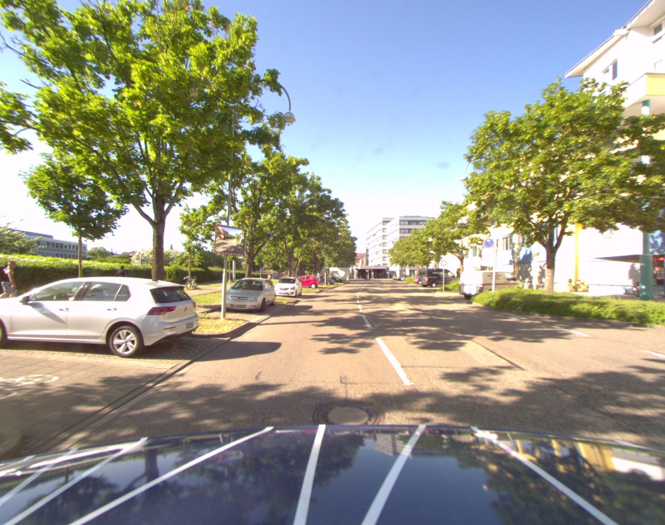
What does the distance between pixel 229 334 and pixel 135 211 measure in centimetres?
479

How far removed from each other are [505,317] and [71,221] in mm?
17743

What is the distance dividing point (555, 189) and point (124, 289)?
49.4ft

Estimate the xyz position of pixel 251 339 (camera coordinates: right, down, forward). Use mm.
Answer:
(-2291, 2173, 8161)

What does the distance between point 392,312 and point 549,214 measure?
30.2 feet

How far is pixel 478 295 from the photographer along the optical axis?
64.3 feet

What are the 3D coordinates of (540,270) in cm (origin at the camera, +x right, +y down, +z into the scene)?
(1966, 82, 2884)

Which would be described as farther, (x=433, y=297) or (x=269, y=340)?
(x=433, y=297)

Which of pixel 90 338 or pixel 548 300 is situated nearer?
pixel 90 338

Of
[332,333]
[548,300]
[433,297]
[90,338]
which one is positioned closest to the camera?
[90,338]

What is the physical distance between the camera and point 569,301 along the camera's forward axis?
1295cm

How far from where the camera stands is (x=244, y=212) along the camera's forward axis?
14517 millimetres

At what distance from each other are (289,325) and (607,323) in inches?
438

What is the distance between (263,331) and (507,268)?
34871 mm

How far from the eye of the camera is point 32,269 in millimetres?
13326

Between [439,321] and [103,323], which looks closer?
[103,323]

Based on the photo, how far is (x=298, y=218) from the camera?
61.3ft

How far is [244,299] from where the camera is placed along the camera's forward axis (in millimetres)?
12265

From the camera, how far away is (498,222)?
17050 millimetres

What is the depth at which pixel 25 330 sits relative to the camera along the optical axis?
524cm

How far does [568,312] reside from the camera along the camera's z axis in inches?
452

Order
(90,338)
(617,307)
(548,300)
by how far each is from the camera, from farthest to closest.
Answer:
(548,300) > (617,307) > (90,338)

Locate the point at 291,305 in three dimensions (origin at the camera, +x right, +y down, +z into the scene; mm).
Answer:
(-2462, 2529, 17144)
